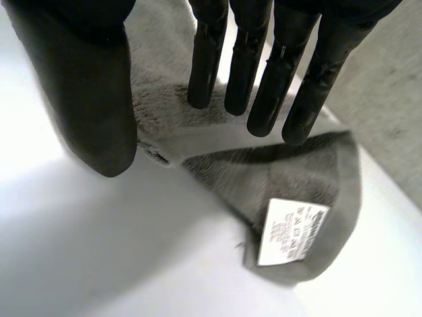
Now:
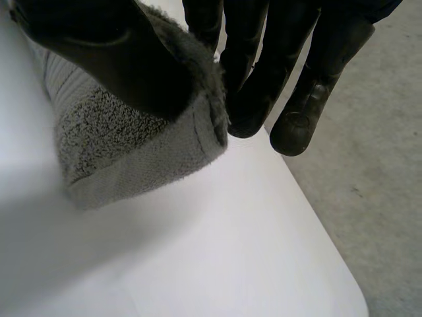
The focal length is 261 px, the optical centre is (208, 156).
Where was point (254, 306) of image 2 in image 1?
out of view
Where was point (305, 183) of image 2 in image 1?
[418, 197]
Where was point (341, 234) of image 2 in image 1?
out of view
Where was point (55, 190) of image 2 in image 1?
[246, 245]
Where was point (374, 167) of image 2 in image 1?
out of view
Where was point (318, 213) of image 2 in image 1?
out of view
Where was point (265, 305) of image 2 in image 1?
out of view
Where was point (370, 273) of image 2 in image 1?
out of view
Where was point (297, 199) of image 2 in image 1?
[416, 217]
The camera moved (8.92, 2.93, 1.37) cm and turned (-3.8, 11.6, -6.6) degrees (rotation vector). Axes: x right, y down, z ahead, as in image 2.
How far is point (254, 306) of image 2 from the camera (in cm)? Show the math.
In image 1: out of view, so can't triangulate
Depth ~ 28.3 cm
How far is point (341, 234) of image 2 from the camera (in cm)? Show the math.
In image 1: out of view, so can't triangulate
Depth ~ 61.4 cm
